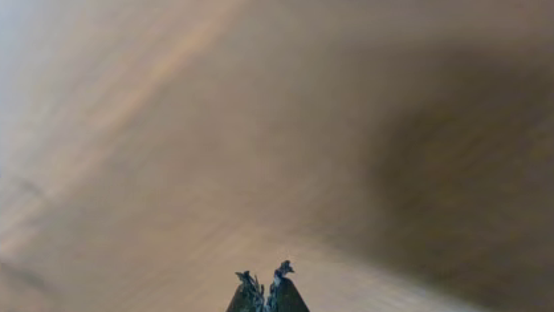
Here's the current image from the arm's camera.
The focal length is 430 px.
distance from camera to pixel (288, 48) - 7 inches
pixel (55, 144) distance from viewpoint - 11 inches
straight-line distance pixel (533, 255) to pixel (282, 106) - 4 inches
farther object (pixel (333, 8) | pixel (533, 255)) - pixel (333, 8)
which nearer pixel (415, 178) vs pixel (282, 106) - pixel (415, 178)
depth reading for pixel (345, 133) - 7 inches
